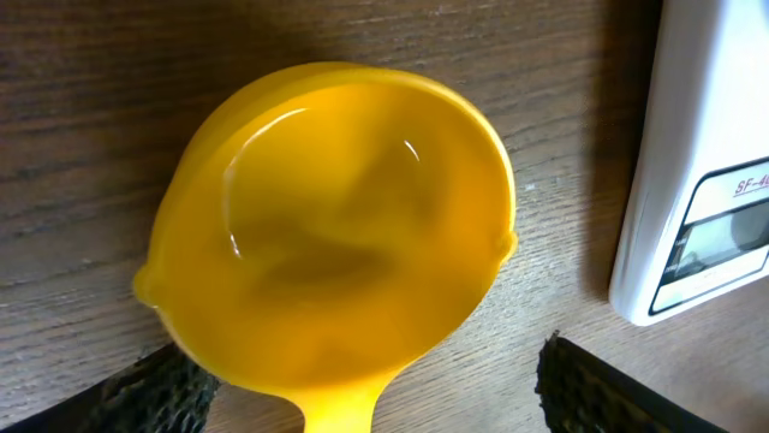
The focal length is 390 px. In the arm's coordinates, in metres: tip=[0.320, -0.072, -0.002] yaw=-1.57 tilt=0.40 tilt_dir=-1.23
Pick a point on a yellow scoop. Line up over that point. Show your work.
Yellow scoop: at (334, 241)
Spot straight below the gripper: (381, 355)
Gap right in the image ≈ -0.007 m
Gap up in the image ≈ 0.026 m
Image right, in the arm's axes = (cos(yaw), sin(yaw)) = (cos(-1.57), sin(-1.57)) = (0.001, -1.000)
Image up, in the arm's axes = (-sin(yaw), cos(yaw)) = (1.000, 0.001)
Move = gap right * image right + gap up * image up = -0.007 * (0.001, -1.000) + 0.026 * (1.000, 0.001) = (0.026, 0.007) m
Target = tip + move = (0.320, -0.072) + (0.026, 0.007) = (0.346, -0.065) m
Distance to move = sqrt(0.026^2 + 0.007^2) = 0.027 m
Lined up before moving (within 0.02 m)? 0.027 >= 0.02, so no
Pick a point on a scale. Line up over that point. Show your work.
Scale: at (692, 248)
Spot straight below the gripper: (381, 355)
Gap right in the image ≈ 0.112 m
Gap up in the image ≈ 0.011 m
Image right, in the arm's axes = (cos(yaw), sin(yaw)) = (cos(-1.57), sin(-1.57)) = (0.001, -1.000)
Image up, in the arm's axes = (-sin(yaw), cos(yaw)) = (1.000, 0.001)
Move = gap right * image right + gap up * image up = 0.112 * (0.001, -1.000) + 0.011 * (1.000, 0.001) = (0.011, -0.112) m
Target = tip + move = (0.320, -0.072) + (0.011, -0.112) = (0.331, -0.184) m
Distance to move = sqrt(0.011^2 + (-0.112)^2) = 0.113 m
Lined up before moving (within 0.02 m)? 0.113 >= 0.02, so no
